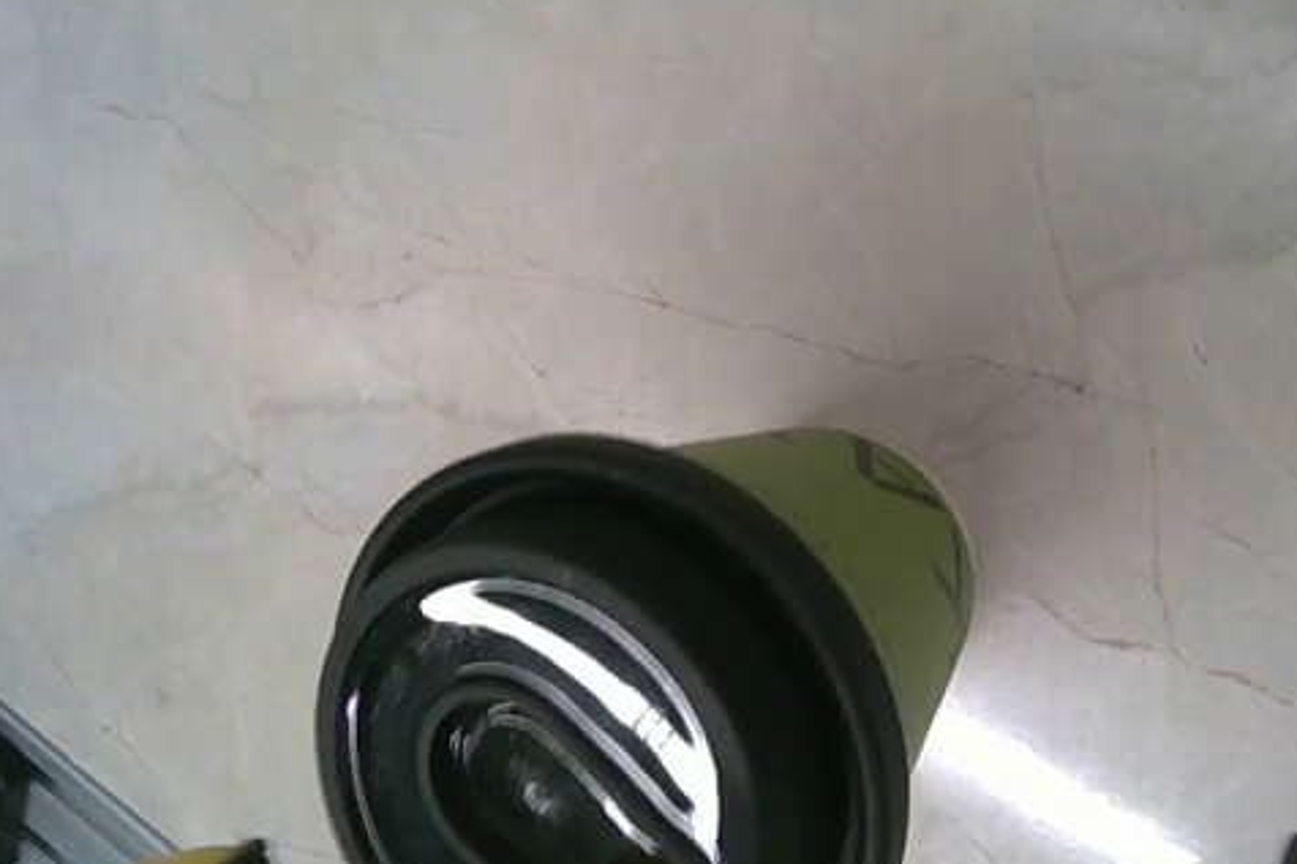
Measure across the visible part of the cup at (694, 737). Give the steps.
Actual size ≈ 7.8 cm
Endpoints: (333, 633), (909, 800)
Apparent size = sqrt((909 - 333)^2 + (800 - 633)^2) = 600 px
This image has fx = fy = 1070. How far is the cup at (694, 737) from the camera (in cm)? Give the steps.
Depth = focal length * actual size / apparent size = 1070 * 7.8 / 600 = 13.9 cm
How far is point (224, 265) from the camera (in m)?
0.304
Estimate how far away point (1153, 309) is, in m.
0.206
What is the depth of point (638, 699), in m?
0.125
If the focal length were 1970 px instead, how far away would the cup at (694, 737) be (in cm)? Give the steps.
Depth = focal length * actual size / apparent size = 1970 * 7.8 / 600 = 25.6 cm
